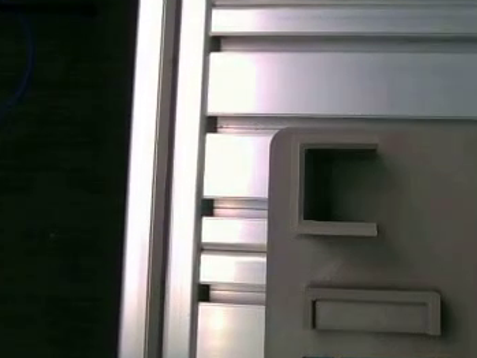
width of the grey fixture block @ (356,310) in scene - 1.8 cm
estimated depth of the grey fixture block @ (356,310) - 22.8 cm
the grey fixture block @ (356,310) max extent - 5.6 cm
